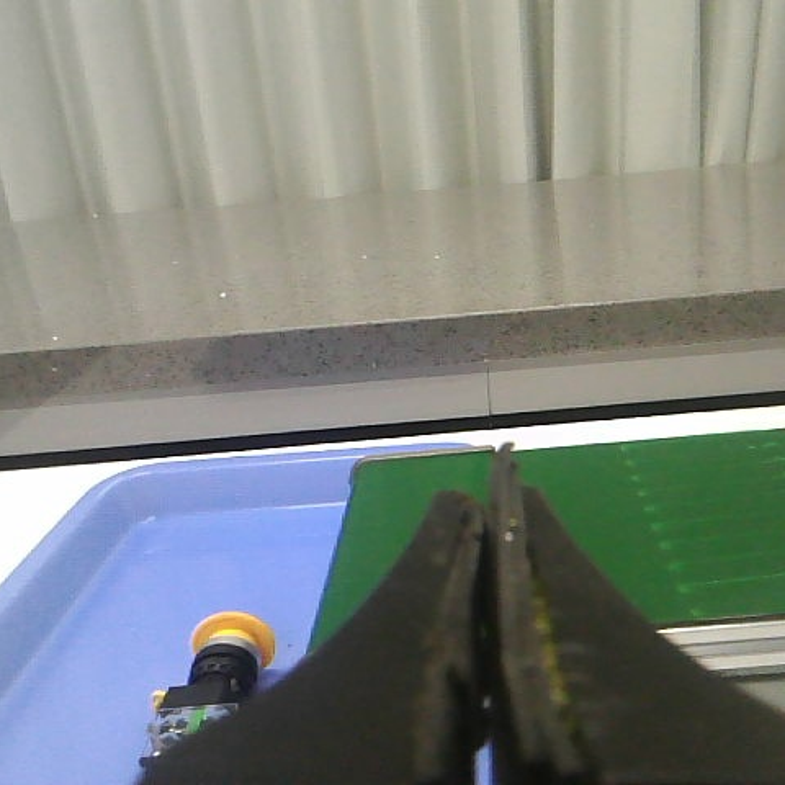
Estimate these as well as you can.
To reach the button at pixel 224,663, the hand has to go left.
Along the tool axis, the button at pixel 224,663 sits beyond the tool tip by 0.176 m.
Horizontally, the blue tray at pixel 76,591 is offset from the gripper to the left.
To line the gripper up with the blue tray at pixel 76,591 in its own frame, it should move 0.213 m to the left and 0.194 m down.
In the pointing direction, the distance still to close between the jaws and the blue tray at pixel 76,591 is 0.267 m.
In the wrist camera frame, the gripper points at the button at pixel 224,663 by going down.
